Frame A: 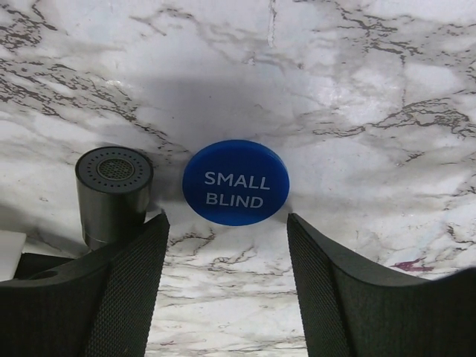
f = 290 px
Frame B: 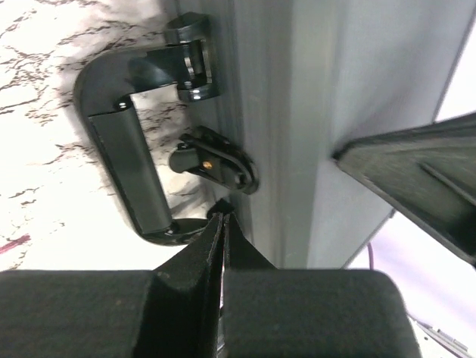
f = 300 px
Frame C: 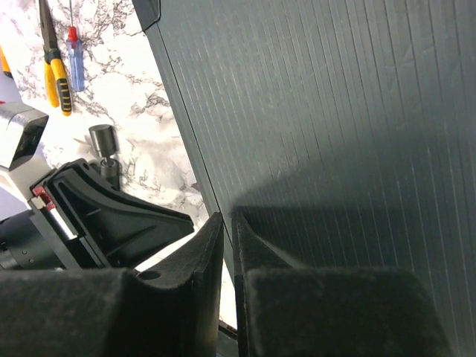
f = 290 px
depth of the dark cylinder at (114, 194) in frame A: 10.6 centimetres
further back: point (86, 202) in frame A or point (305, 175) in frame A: Point (305, 175) in frame A
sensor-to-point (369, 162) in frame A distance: 12.9 centimetres
